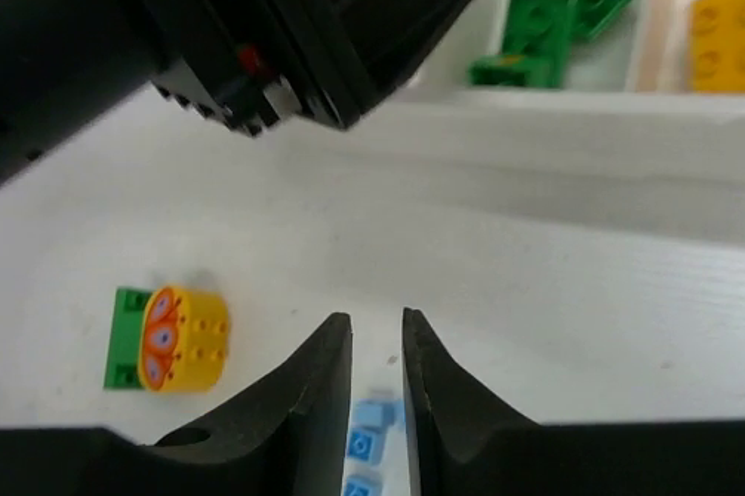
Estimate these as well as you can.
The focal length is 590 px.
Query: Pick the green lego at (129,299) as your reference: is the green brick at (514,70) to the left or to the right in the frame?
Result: Right.
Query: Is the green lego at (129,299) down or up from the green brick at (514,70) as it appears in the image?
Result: Down.
